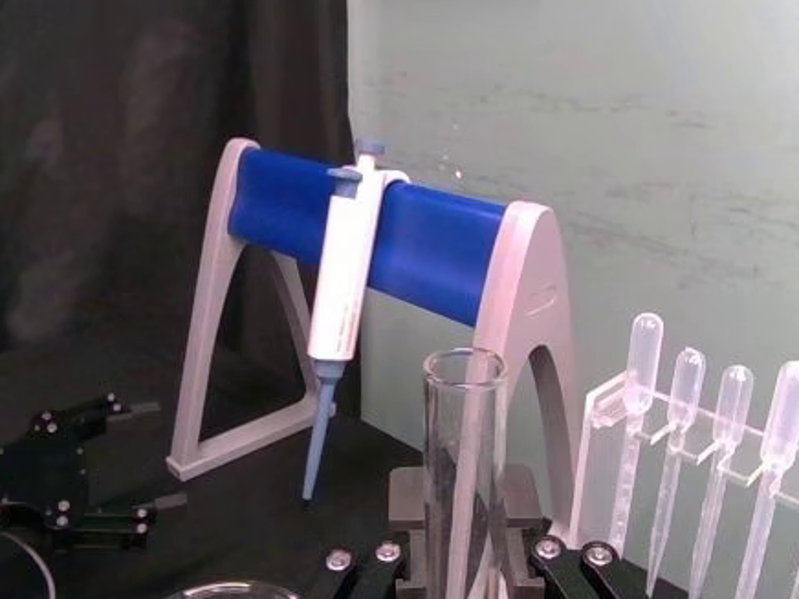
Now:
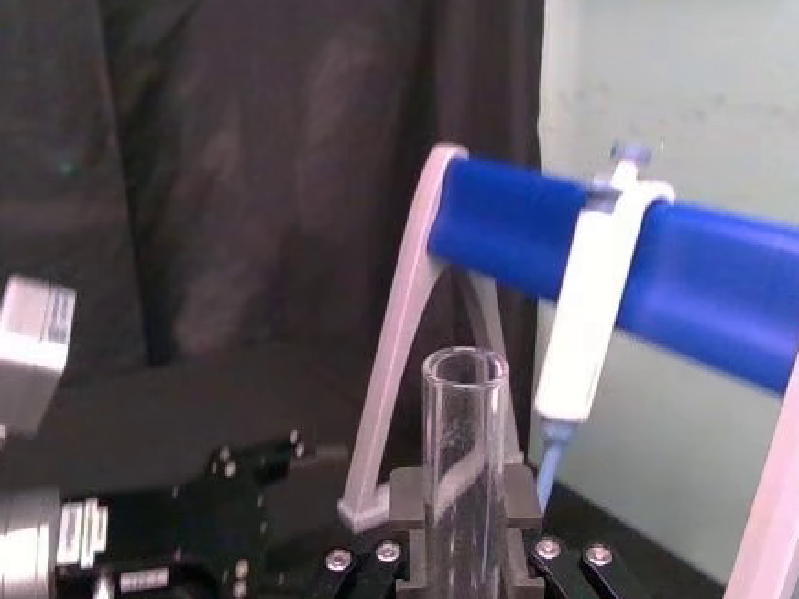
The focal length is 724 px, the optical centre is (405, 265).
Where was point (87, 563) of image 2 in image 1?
out of view
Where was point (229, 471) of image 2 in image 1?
[51, 429]
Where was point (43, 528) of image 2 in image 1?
out of view
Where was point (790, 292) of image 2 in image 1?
[479, 250]
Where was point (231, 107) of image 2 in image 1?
[47, 101]
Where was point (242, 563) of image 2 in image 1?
[64, 501]
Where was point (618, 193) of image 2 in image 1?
[359, 179]
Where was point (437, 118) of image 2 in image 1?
[254, 105]
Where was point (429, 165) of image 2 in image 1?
[226, 156]
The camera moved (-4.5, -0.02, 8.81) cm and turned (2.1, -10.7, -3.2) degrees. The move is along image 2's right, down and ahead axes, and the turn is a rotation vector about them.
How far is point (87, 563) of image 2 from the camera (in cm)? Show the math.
Same point in image 1: out of view, so can't triangulate
Depth by eye ≈ 32.3 cm
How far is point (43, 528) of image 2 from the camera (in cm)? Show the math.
Same point in image 1: out of view, so can't triangulate
Depth by eye ≈ 32.1 cm
